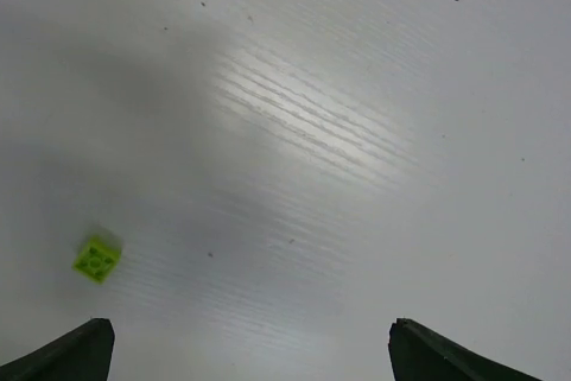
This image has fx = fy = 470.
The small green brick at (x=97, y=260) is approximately 0.6 inches in width.
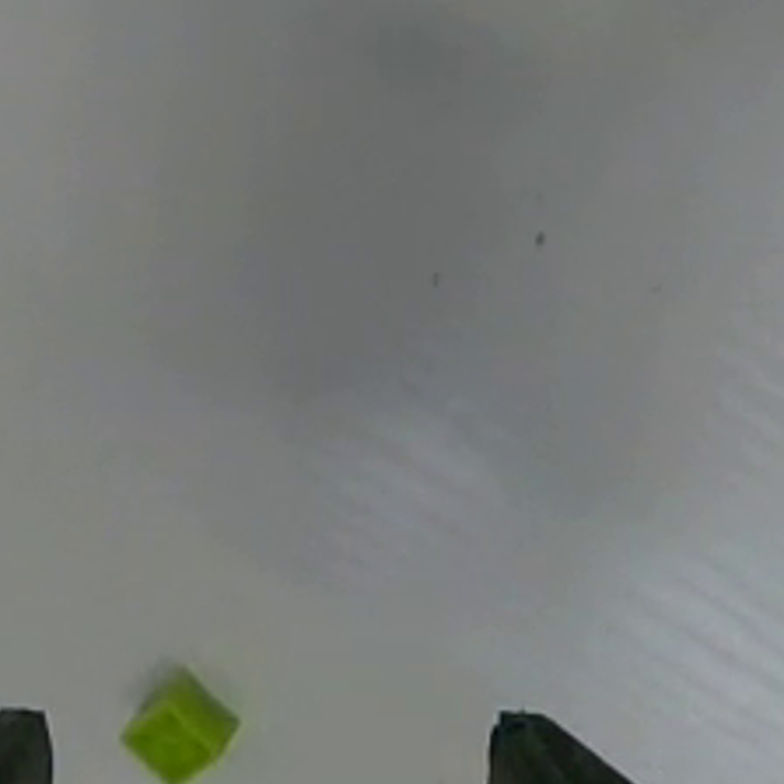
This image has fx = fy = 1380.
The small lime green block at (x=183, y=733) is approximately 0.8 inches in width.
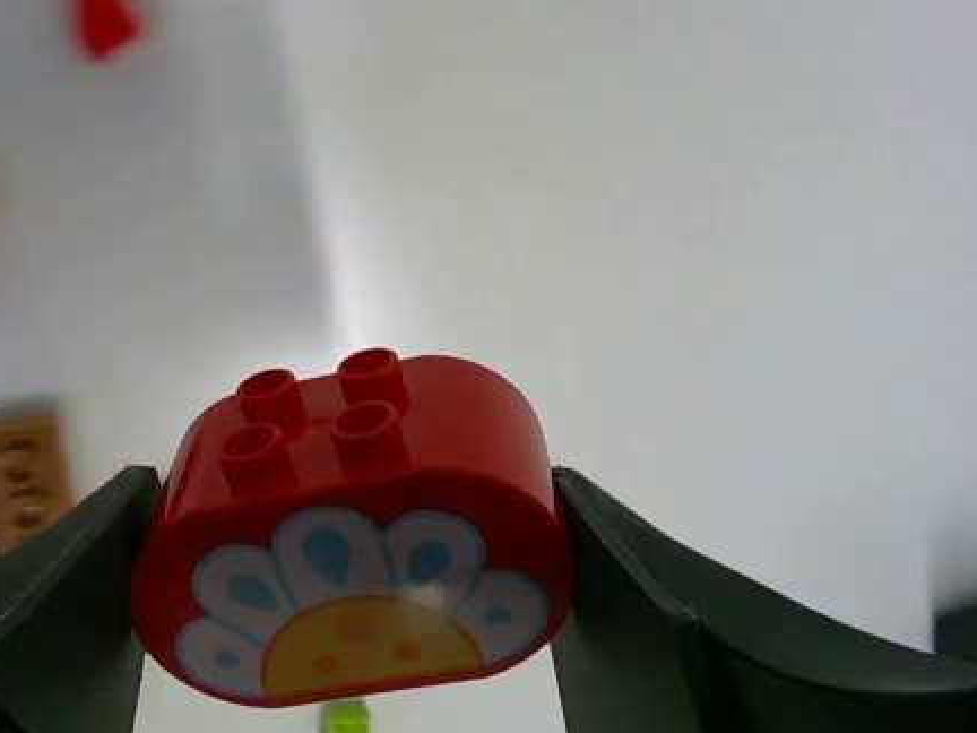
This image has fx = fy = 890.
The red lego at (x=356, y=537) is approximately 2.2 inches in width.
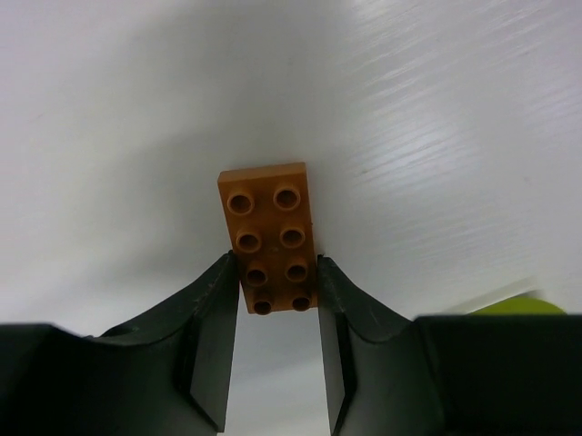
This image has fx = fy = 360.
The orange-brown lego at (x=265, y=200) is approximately 1.2 inches in width.
